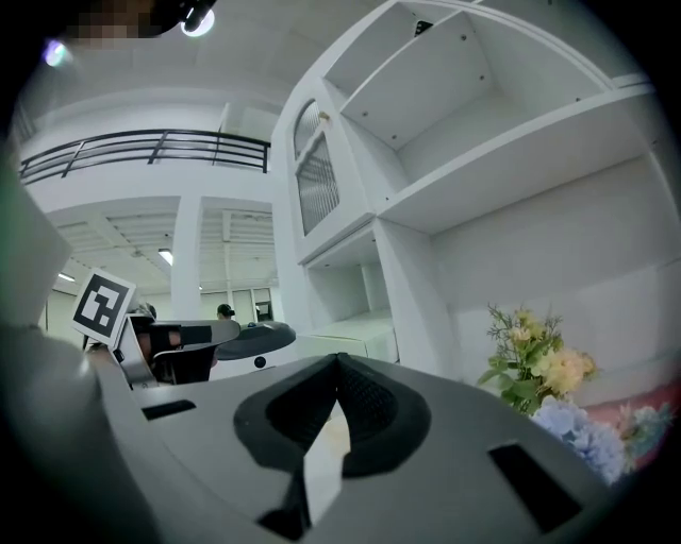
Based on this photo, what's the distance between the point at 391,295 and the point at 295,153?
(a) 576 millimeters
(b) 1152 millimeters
a
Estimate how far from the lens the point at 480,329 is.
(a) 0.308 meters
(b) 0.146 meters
a
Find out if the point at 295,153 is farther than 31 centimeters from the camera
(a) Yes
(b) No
a
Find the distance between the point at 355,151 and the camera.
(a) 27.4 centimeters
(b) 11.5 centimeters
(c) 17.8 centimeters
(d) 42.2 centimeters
a
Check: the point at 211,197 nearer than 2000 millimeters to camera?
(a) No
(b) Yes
b
